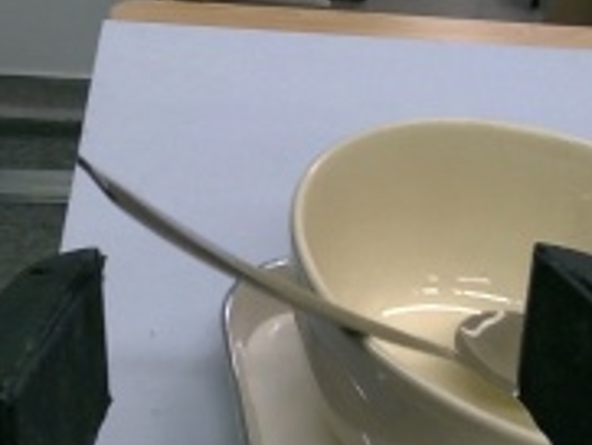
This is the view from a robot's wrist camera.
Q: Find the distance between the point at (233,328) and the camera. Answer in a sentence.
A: I'd say 0.210m.
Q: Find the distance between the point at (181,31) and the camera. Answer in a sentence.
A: I'd say 0.407m.
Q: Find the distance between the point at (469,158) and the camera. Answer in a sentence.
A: I'd say 0.219m.
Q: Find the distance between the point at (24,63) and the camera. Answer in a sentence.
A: I'd say 1.423m.
